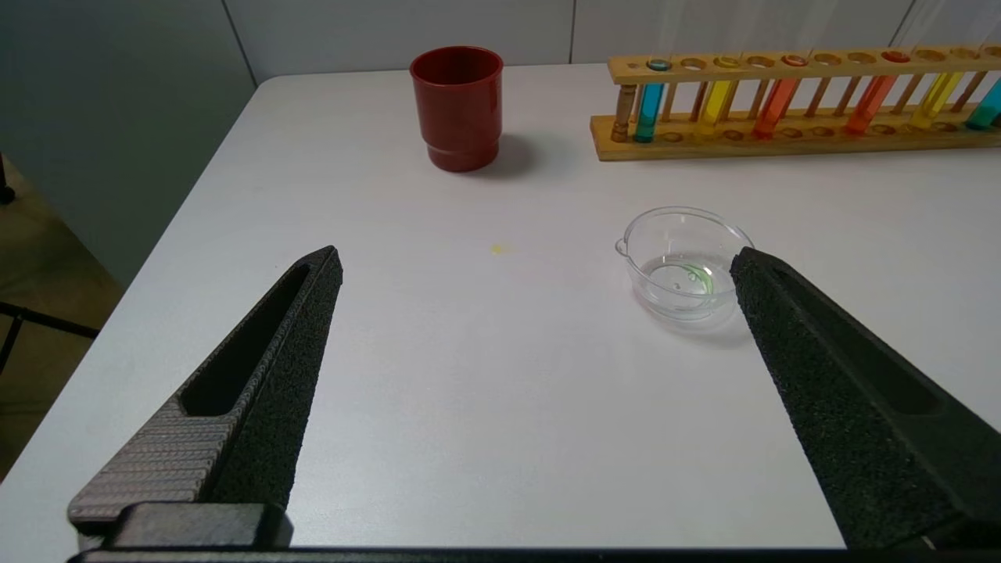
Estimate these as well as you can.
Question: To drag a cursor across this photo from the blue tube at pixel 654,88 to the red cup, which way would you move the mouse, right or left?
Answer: Left.

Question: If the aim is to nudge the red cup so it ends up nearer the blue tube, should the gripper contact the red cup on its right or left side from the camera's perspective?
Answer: Left.

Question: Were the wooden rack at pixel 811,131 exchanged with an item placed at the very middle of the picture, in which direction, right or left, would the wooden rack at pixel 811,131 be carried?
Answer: Left.

